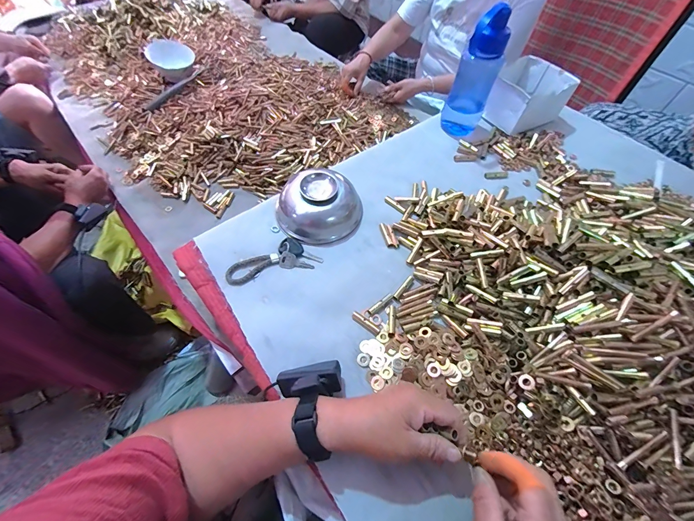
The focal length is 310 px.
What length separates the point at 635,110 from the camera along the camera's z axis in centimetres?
78.7

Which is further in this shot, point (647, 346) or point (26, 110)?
point (26, 110)

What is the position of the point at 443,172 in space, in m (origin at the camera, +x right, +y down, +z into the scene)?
(0.184, -0.167, 0.593)

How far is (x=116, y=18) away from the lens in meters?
1.23

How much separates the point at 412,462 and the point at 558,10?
168.3cm

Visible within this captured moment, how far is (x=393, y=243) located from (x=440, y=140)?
27.6 centimetres

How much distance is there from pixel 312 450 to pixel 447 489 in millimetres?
158

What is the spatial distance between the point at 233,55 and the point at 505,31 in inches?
40.11

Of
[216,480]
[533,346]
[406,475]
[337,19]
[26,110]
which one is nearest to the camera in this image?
[216,480]

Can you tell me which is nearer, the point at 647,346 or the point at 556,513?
the point at 556,513

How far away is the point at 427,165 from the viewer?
600mm

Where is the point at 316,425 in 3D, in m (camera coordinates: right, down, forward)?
(-0.029, 0.158, 0.298)

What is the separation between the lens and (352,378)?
0.39 m

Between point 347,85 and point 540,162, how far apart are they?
686mm

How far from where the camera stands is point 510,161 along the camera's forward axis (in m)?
0.61

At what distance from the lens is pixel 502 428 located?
35.1 centimetres

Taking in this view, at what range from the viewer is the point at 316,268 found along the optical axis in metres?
0.47

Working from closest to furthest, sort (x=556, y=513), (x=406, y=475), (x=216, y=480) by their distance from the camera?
(x=556, y=513) < (x=216, y=480) < (x=406, y=475)

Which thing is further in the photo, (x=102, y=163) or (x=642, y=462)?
(x=102, y=163)

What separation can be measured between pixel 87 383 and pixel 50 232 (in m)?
0.46

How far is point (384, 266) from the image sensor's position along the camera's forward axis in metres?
0.48

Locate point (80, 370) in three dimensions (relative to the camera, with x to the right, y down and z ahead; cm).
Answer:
(-69.8, 28.8, 81.7)

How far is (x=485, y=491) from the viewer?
275 millimetres
